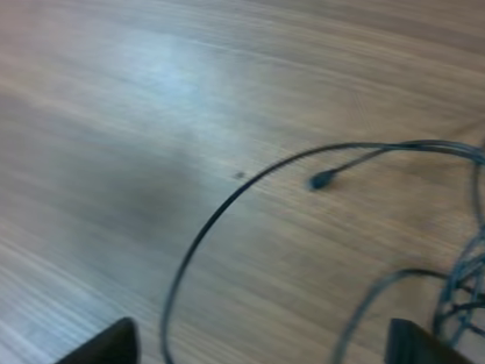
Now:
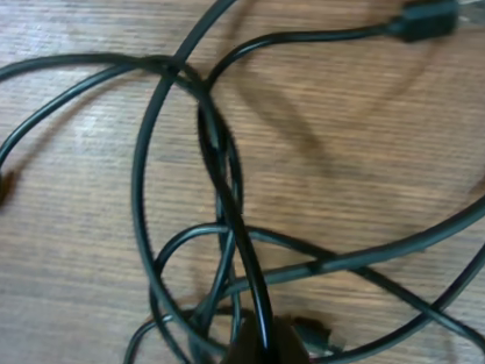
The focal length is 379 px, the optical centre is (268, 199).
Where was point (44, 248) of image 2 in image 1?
[349, 213]
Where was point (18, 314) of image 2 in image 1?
[313, 246]
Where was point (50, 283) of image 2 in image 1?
[343, 233]
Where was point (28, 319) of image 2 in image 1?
[318, 251]
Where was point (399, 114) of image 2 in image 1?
out of view
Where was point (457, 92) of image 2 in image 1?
out of view
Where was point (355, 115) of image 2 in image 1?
out of view
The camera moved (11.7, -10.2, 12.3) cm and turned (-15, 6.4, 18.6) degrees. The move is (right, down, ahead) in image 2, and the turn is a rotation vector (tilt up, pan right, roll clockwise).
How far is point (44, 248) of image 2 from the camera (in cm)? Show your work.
Match in image 1: (349, 213)
Lens distortion: small
Without the rotation = (349, 213) rotated by (15, -6.4, -18.6) degrees = (292, 94)
Parallax in x = 292 − 44 = 248 px
Pixels from centre = 292 − 268 = 24 px
Depth = (focal length × move right − pixels from centre × move ahead) ÷ parallax = (379 × 11.7 − 24 × 12.3) ÷ 248 = (4434.3 − 295.2) ÷ 248 = 4139.1 ÷ 248 = 16.7 cm
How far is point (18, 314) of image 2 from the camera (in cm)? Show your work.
Match in image 1: (313, 246)
Lens distortion: small
Without the rotation = (313, 246) rotated by (15, -6.4, -18.6) degrees = (268, 138)
Parallax in x = 268 − 18 = 250 px
Pixels from centre = 268 − 268 = 0 px
Depth = (focal length × move right − pixels from centre × move ahead) ÷ parallax = (379 × 11.7 − 0 × 12.3) ÷ 250 = (4434.3 − 0) ÷ 250 = 4434.3 ÷ 250 = 17.7 cm
